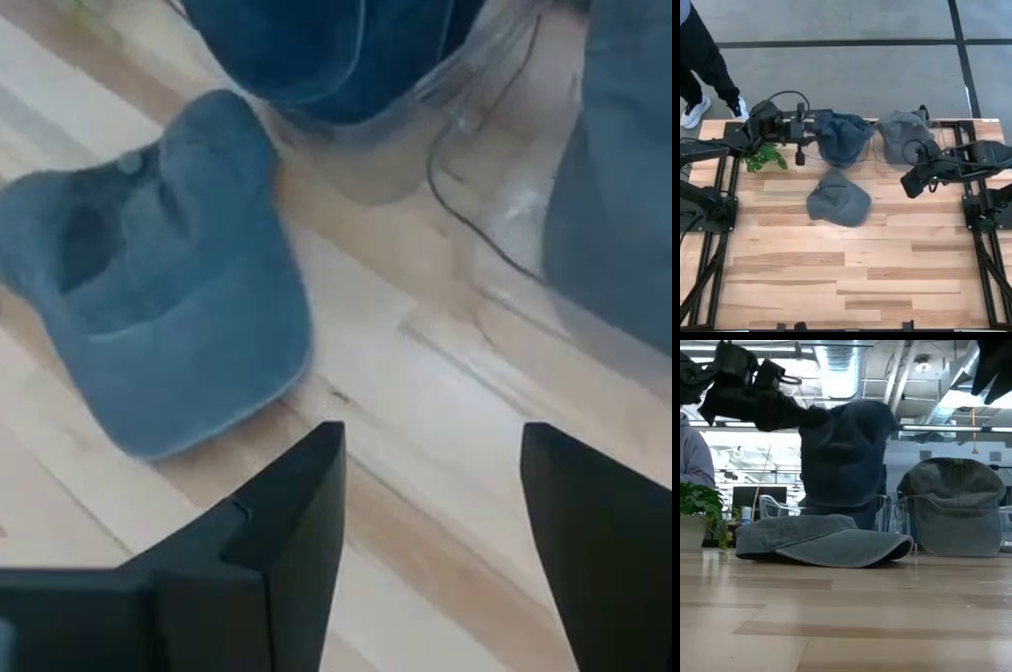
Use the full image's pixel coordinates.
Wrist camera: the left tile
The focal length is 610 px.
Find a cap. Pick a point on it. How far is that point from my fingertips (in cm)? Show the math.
Where the fingertips would meet: pixel (440, 444), depth: about 10.9 cm
Cap: pixel (152, 281), depth: about 33.1 cm
Ahead = object depth - fingertip depth = 33.1 - 10.9 = 22.2 cm
Right of the fingertips: about -13.6 cm
Down from the fingertips: about -5.1 cm
Straight-line distance = sqrt(ahead^2 + right^2 + down^2) = sqrt(22.2^2 + (-13.6)^2 + (-5.1)^2) = 26.5 cm
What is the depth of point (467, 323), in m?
0.37
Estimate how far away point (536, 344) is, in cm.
35.9
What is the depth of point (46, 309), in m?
0.34
